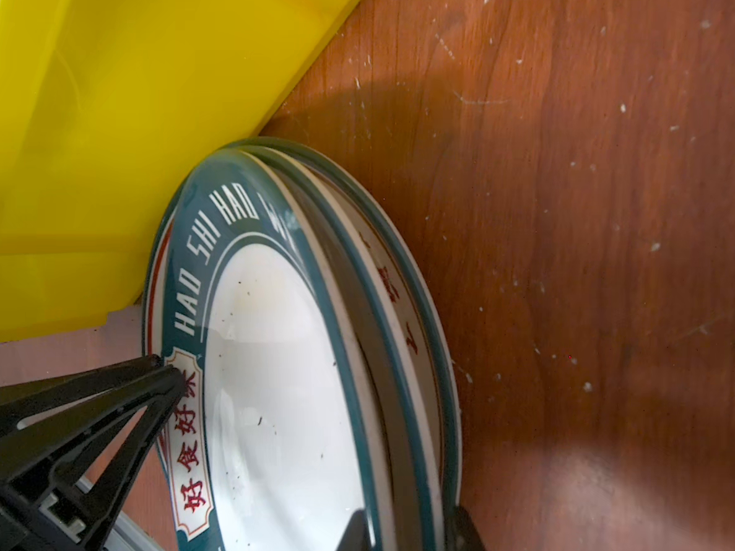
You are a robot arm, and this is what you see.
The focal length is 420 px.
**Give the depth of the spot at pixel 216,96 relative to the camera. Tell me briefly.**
Around 174 mm.

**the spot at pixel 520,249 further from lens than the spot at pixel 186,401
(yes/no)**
No.

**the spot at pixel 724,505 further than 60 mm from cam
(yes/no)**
Yes.

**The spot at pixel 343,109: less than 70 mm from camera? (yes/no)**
No.

